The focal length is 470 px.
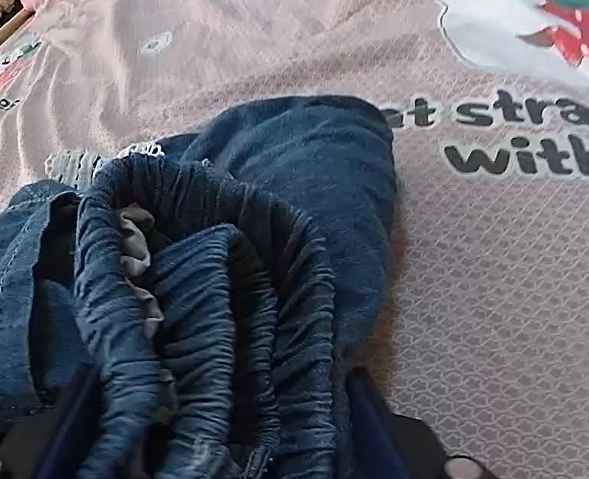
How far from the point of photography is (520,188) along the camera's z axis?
0.160 m

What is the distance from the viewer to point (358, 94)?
227mm

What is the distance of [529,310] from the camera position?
0.130 m

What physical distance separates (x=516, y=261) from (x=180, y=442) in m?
0.117

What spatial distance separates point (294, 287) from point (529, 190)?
4.07 inches

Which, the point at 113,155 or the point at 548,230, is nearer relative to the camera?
the point at 548,230

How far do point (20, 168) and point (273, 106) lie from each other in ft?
0.713

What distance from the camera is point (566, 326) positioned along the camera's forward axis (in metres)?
0.123

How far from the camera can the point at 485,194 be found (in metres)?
0.163

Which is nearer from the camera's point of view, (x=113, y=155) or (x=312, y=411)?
(x=312, y=411)

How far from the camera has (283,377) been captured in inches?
4.05

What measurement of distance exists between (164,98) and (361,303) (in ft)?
0.721

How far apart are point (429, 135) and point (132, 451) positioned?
0.166m

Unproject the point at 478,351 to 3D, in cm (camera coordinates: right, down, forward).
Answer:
(5.5, 3.2, 12.8)

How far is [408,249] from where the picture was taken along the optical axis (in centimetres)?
15.9

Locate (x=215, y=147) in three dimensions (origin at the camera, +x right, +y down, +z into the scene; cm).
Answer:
(-2.8, -3.4, 16.6)

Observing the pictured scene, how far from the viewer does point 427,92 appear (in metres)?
0.211

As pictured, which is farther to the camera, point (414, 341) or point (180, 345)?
point (414, 341)

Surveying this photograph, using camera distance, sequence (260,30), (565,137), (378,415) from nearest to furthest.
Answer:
(378,415), (565,137), (260,30)

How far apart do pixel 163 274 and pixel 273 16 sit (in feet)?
0.896

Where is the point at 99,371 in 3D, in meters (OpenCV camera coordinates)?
(-0.042, 0.029, 0.093)

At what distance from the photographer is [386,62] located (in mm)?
235

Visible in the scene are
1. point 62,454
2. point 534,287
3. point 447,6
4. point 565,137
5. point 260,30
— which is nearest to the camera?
point 62,454
